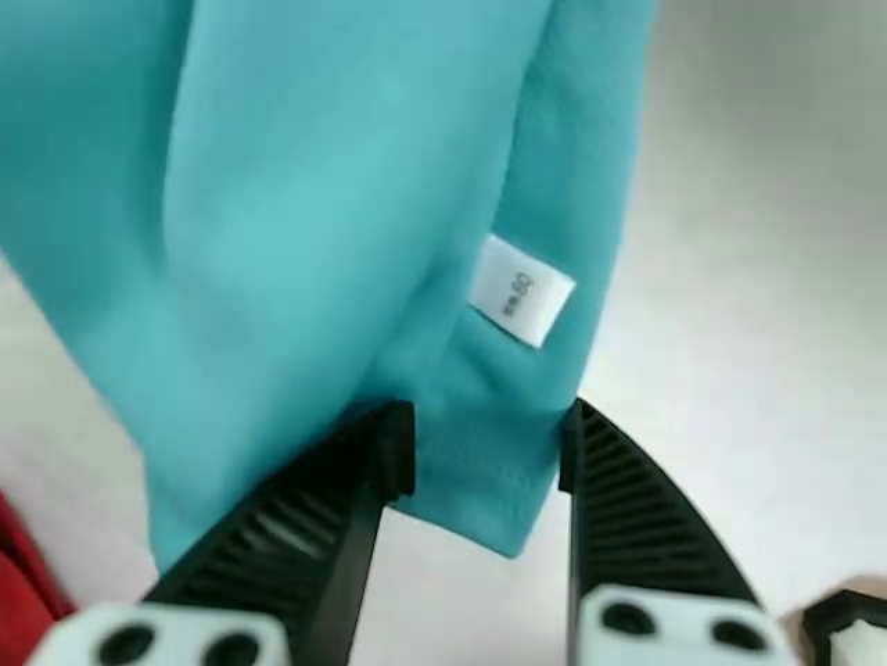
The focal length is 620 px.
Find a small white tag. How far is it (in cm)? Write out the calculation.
Location: (519, 292)
Opposite edges: (476, 270), (557, 315)
Apparent size = √((557 − 476)² + (315 − 270)²) = 93 px
Real size ≈ 2.0 cm
Distance from the camera = focal length × real size ÷ apparent size = 620 × 2.0 ÷ 93 = 13.3 cm
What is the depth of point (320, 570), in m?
0.085
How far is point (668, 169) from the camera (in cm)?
13.1
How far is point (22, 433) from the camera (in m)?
0.159
